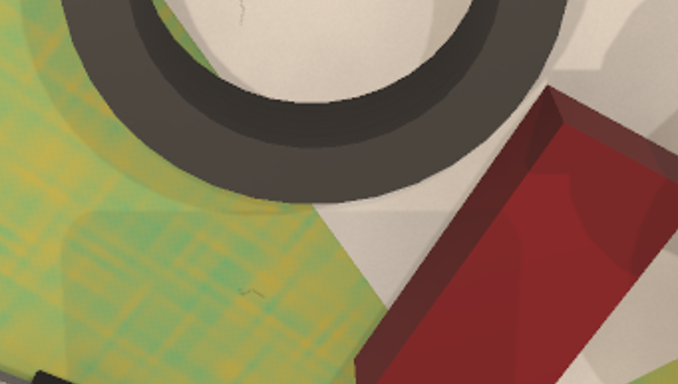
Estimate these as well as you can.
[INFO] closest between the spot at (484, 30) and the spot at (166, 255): The spot at (484, 30).
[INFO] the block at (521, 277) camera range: 30.6 cm.
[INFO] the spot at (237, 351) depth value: 33.9 cm.
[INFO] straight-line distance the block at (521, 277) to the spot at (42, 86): 11.8 cm.
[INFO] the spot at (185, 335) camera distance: 33.6 cm.
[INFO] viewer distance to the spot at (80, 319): 33.3 cm.
